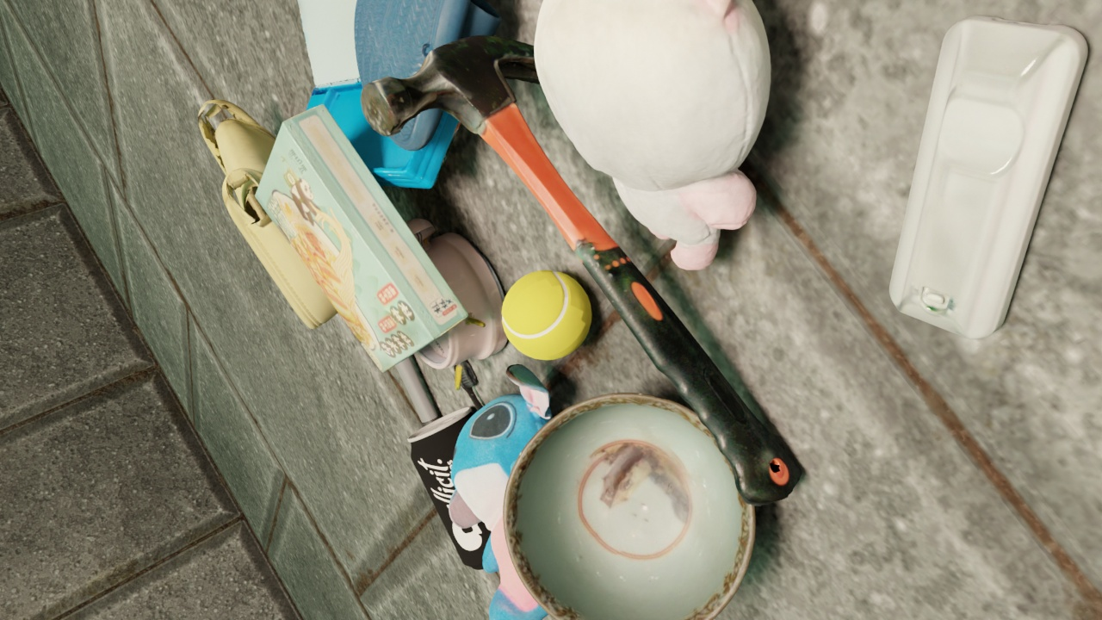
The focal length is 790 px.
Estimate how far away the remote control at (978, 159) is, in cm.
32.7
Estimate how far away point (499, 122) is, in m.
0.452
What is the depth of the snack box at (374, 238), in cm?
64.2
